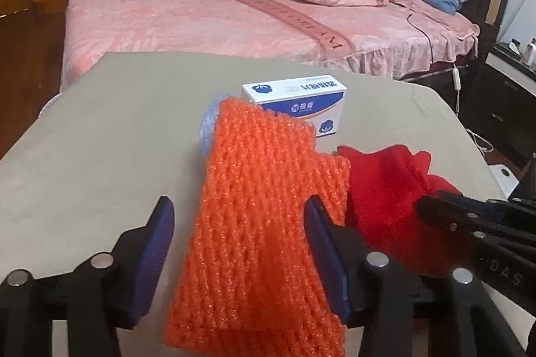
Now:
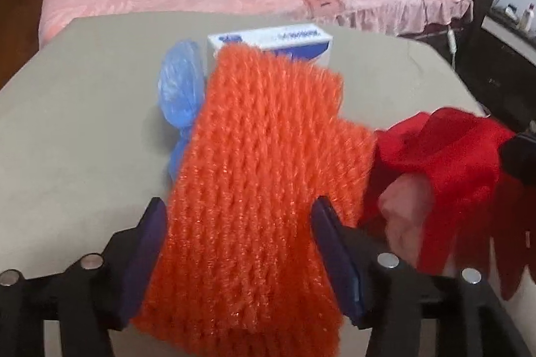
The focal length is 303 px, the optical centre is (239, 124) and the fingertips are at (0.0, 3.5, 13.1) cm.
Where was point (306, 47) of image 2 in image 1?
[324, 97]
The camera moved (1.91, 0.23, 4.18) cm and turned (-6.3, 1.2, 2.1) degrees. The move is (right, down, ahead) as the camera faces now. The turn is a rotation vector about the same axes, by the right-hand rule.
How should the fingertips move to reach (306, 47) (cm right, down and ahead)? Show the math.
Same point in image 1: (324, 97)
Lens distortion: too large to triangulate
Depth by eye ≈ 23.8 cm
Right of the camera ≈ 5.5 cm
Down from the camera ≈ -6.2 cm
Offset = (right, down, depth) − fingertips = (5.5, -6.2, 23.8) − (0.0, 3.5, 13.1) = (5.5, -9.7, 10.7) cm
If I closed now, would that point be between the fingertips? no
